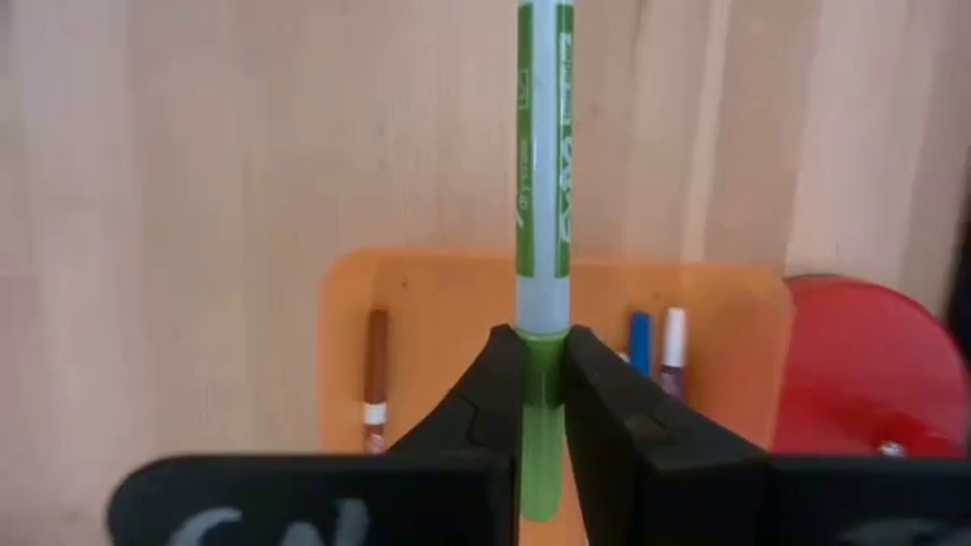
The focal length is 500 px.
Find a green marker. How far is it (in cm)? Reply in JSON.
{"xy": [542, 169], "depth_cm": 9.5}
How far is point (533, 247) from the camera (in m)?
0.098
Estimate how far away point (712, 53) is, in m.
0.238
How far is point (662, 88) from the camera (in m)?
0.239
